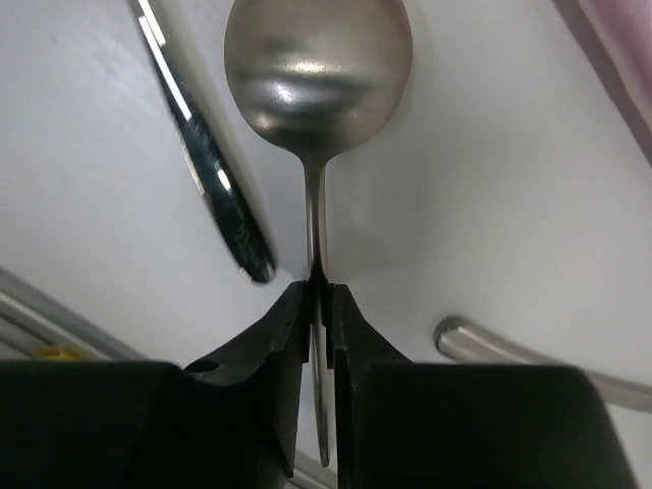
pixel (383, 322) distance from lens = 0.17 m.
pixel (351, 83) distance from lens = 0.10 m.
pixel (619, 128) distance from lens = 0.13 m.
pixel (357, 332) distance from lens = 0.10 m.
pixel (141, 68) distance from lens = 0.12 m.
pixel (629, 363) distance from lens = 0.18 m.
